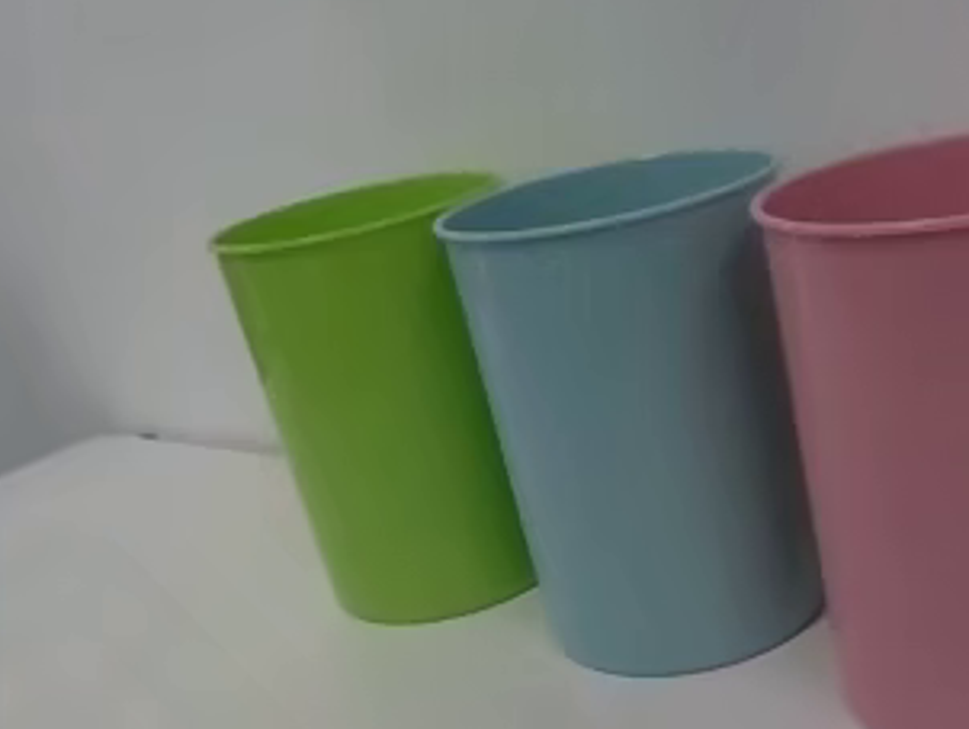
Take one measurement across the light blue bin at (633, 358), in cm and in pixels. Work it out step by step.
Physical size ≈ 26.7 cm
Opposite edges: (600, 169), (678, 673)
Size in the image = √((678 - 600)² + (673 - 169)²) = 510 px
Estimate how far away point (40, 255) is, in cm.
112.2
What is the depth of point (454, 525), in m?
0.697
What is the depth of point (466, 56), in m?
0.734
